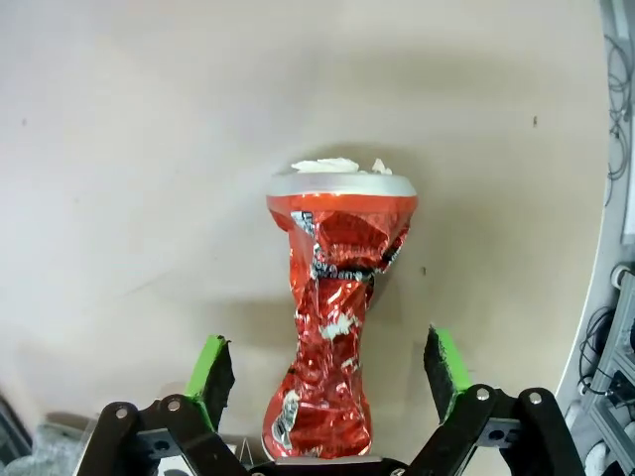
Q1. Estimate depth: the crushed shiny red can @ (336, 328).
A1. Approx. 10.8 cm.

Q2. Which has the lower depth value, the spot at (49, 296) or the spot at (327, 154)?
A2. The spot at (327, 154).

Q3. Am I right that the spot at (153, 355) is closer to the camera than the spot at (102, 79), or not? Write 1 for yes and 0 for no.
A3. 0

Q4. What is the distance between the camera and the spot at (410, 439)?
A4. Approx. 18.6 cm.

